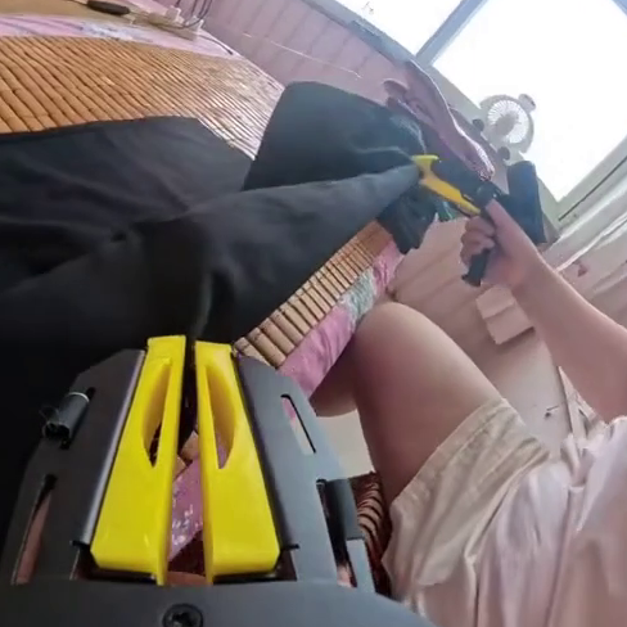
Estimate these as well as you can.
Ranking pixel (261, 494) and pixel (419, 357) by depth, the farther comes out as pixel (419, 357).
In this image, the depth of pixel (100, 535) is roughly 2.0 in.
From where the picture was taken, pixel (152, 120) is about 22.7 in away.
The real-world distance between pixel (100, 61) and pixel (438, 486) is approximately 40.4 in.
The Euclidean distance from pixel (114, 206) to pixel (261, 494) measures 16.9 in.
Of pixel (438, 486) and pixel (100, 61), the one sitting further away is pixel (100, 61).
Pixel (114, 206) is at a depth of 15.3 in.
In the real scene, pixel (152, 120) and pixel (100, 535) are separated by 27.9 in, point to point.
